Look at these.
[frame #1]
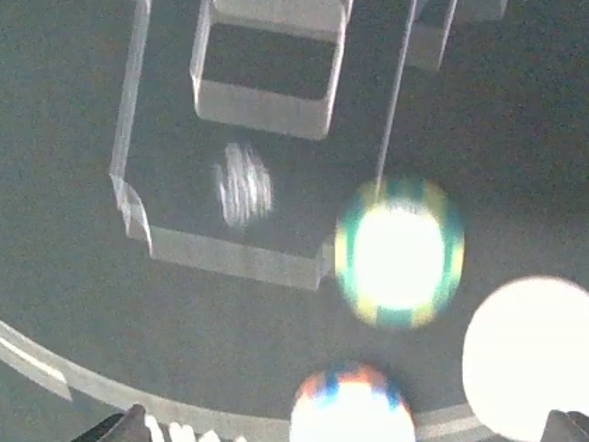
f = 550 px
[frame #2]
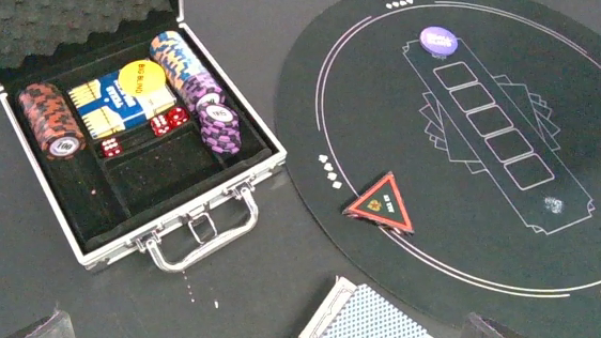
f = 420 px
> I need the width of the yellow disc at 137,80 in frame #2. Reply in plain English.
roughly 4.6 cm
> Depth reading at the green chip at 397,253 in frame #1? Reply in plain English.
Its depth is about 17.2 cm.
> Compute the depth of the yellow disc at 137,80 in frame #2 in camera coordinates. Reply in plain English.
I'd estimate 43.3 cm.
